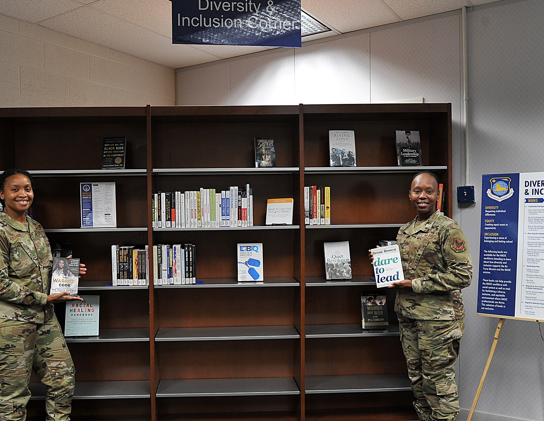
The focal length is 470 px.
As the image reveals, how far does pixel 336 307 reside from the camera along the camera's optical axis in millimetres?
3601

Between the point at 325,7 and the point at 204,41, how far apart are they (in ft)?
4.61

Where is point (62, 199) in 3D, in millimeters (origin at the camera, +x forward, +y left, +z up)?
(3520, 1568, 84)

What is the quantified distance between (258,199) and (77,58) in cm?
211

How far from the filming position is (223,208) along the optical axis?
336 cm

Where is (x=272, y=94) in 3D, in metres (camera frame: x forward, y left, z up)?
(4.51, -0.01, 1.09)

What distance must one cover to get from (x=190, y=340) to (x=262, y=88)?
98.0 inches

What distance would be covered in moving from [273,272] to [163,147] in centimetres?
127

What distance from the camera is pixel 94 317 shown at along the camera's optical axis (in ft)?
10.9

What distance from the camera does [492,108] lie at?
3.53 metres

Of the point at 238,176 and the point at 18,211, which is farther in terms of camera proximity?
the point at 238,176

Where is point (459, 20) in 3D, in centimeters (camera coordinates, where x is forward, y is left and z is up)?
(363, -141, 142)

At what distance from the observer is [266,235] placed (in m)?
3.61

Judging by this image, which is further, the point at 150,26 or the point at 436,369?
the point at 150,26

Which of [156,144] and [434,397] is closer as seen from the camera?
[434,397]

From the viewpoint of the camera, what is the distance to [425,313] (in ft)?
9.54

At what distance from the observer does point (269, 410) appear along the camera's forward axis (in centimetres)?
355

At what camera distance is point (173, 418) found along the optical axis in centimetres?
343

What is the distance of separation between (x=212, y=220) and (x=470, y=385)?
2305 mm

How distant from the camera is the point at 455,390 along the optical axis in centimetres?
289

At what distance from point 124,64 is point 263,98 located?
138 cm
